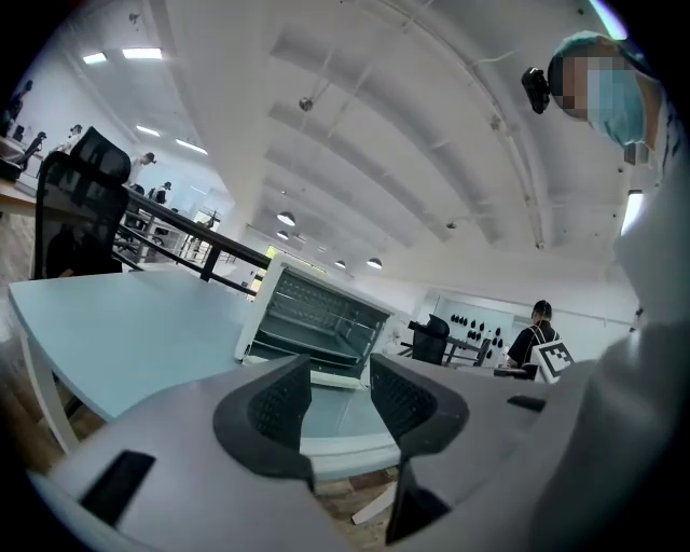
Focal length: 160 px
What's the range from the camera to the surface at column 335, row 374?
Close to 16.8 inches.
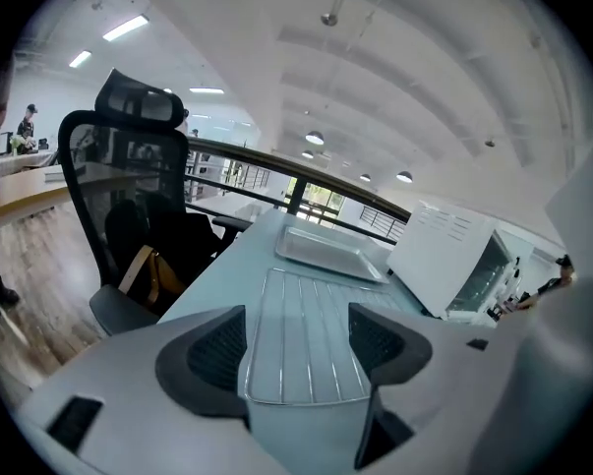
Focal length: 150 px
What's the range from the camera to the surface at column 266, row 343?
Close to 6.1 inches.
